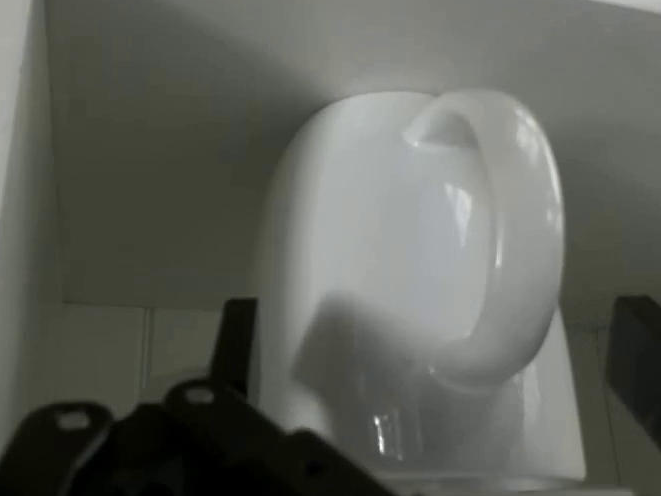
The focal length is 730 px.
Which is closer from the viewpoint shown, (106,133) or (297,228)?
(297,228)

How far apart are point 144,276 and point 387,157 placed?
7.76 inches

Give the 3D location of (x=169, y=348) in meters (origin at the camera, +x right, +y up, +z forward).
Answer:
(-0.092, -0.057, 0.416)

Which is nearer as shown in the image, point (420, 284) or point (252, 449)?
point (252, 449)

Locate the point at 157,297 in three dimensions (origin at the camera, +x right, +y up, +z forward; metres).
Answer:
(-0.095, -0.027, 0.399)

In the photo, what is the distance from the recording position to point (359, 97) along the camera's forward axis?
0.221m

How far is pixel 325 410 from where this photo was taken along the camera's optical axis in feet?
0.576

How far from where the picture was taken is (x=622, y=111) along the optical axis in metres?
0.239

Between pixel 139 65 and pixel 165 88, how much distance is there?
13 mm

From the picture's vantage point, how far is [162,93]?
0.215 meters

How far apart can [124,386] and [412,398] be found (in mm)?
261

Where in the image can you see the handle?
(526, 256)

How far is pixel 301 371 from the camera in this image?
0.180 metres

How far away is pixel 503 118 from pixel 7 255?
0.372ft

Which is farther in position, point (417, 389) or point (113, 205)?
point (113, 205)

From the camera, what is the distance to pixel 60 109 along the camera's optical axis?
0.219 m

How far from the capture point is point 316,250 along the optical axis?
19.1cm

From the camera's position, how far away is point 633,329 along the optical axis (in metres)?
0.154
